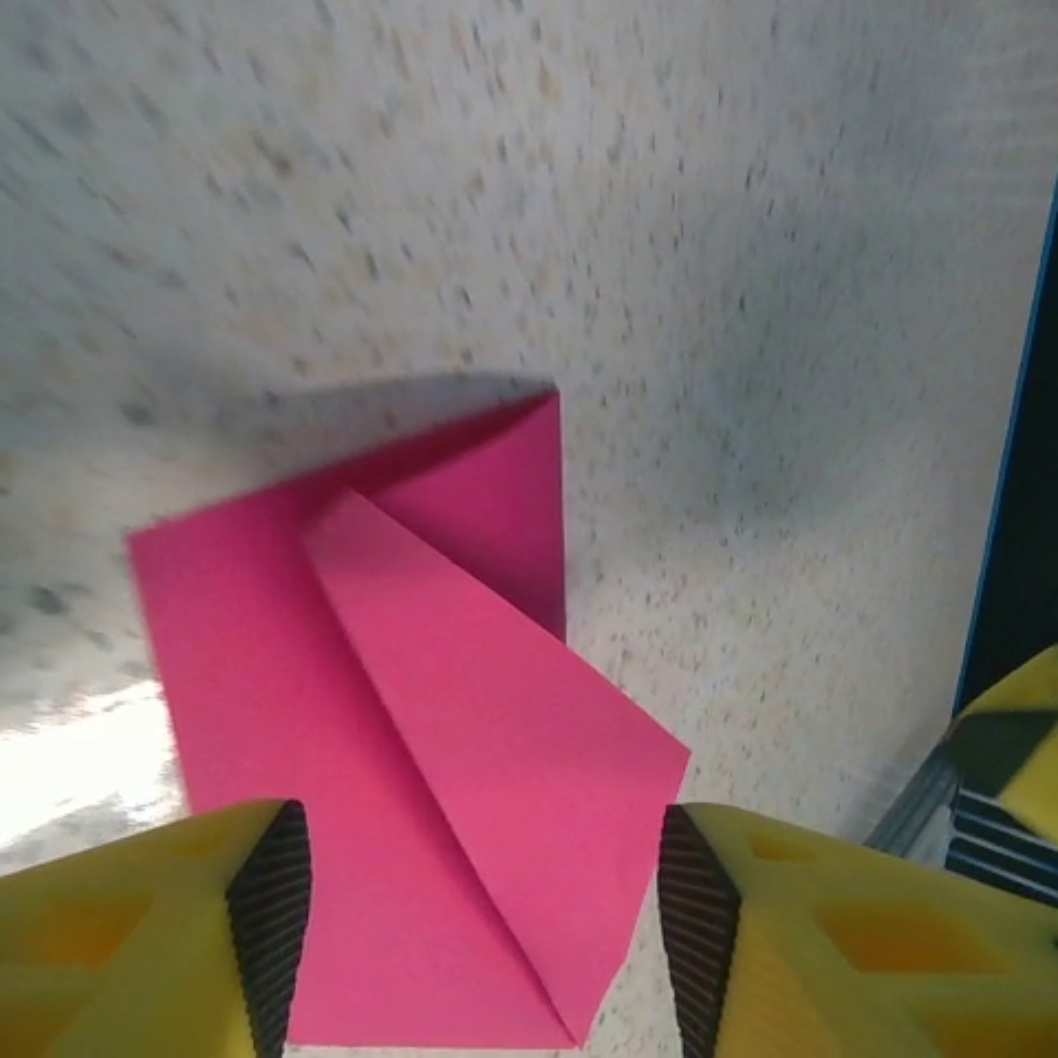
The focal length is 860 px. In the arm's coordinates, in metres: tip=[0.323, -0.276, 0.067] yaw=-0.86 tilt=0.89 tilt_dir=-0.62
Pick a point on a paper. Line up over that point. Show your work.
Paper: at (355, 618)
Spot straight below the gripper: (203, 691)
Error right in the picture ≈ 0.027 m
Error up in the picture ≈ 0.004 m
Picture right, in the arm's axes = (cos(yaw), sin(yaw)) = (cos(-0.86), sin(-0.86)) = (0.652, -0.758)
Picture up, in the arm's axes = (-sin(yaw), cos(yaw)) = (0.758, 0.652)
Move = error right · picture right + error up · picture up = 0.027 · (0.652, -0.758) + 0.004 · (0.758, 0.652) = (0.021, -0.018) m
Target = tip + move = (0.323, -0.276) + (0.021, -0.018) = (0.344, -0.294) m
Length of the move = √(0.021² + (-0.018)²) = 0.028 m
Already lined up (within 0.02 m)? 0.028 ≥ 0.02, so no
